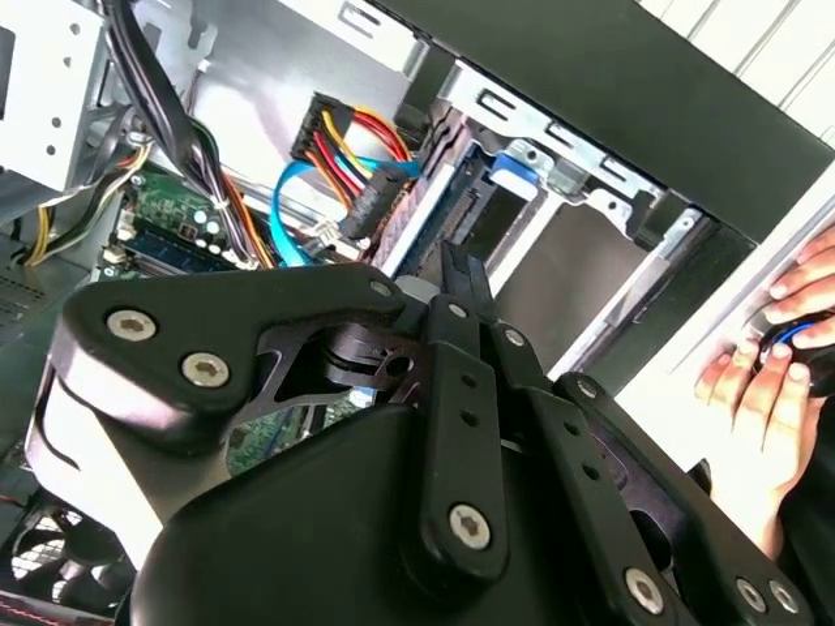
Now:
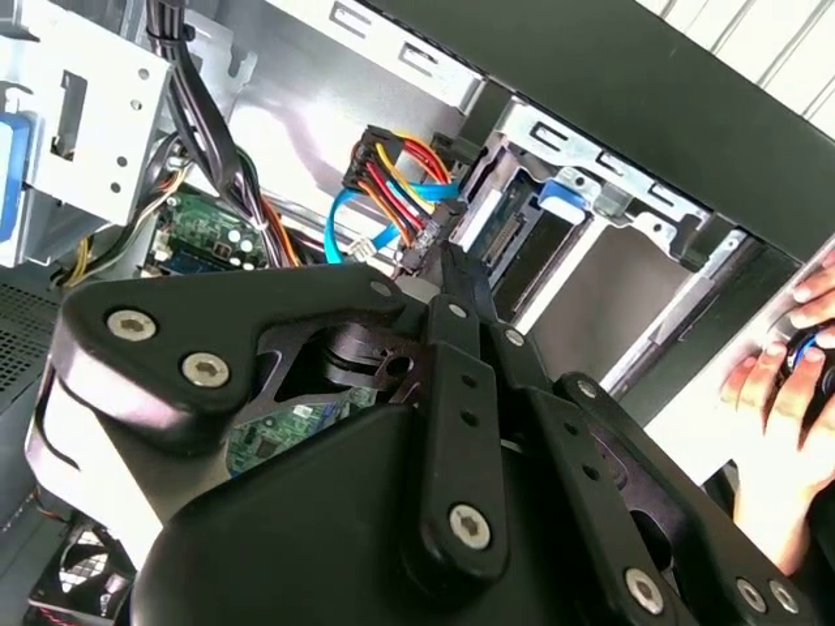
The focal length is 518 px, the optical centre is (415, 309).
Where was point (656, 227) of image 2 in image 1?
[611, 205]
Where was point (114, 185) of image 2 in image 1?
[49, 148]
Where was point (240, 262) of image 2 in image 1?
[206, 244]
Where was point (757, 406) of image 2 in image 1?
[728, 402]
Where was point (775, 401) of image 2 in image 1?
[744, 396]
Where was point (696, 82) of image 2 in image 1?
[644, 50]
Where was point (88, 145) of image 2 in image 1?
[20, 104]
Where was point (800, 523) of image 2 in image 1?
[772, 522]
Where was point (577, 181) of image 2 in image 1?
[529, 155]
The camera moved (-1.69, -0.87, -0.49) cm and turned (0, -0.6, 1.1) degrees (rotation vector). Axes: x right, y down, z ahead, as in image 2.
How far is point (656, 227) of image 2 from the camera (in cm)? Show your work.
In image 1: (611, 205)
Lens distortion: small
Corrected for the turn = (611, 205) rotated by (0, 0.6, -1.1) degrees = (615, 201)
Parallax in x = 615 - 656 = -41 px
Pixels from centre = 615 - 415 = 200 px
Depth = (focal length * move right - pixels from centre * move ahead) / parallax = (518 * (-1.69) - 200 * (-0.49)) / (-41) = (-875.42 - (-98)) / (-41) = -777.42 / (-41) = 19.0 cm
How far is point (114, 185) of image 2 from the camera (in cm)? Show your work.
In image 1: (49, 148)
Lens distortion: small
Corrected for the turn = (49, 148) rotated by (0, 0.6, -1.1) degrees = (54, 156)
Parallax in x = 54 - 114 = -60 px
Pixels from centre = 54 - 415 = -361 px
Depth = (focal length * move right - pixels from centre * move ahead) / parallax = (518 * (-1.69) - (-361) * (-0.49)) / (-60) = (-875.42 - 176.89) / (-60) = -1052.31 / (-60) = 17.5 cm
